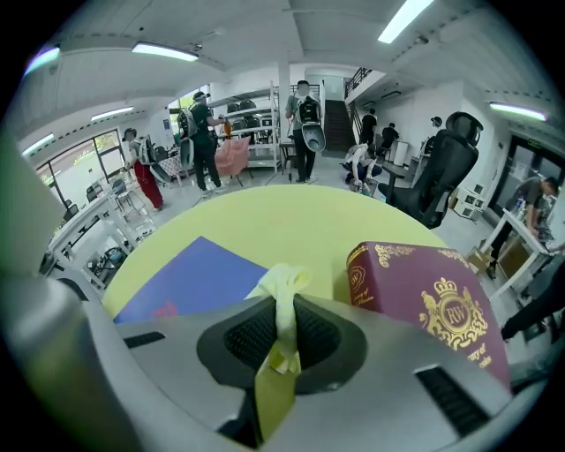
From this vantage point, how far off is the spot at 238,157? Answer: 2.258 m
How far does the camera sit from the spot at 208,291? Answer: 0.124 m
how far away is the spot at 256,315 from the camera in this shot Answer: 0.081 m
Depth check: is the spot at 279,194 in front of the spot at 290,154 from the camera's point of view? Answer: yes
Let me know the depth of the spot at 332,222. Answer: 0.227 m
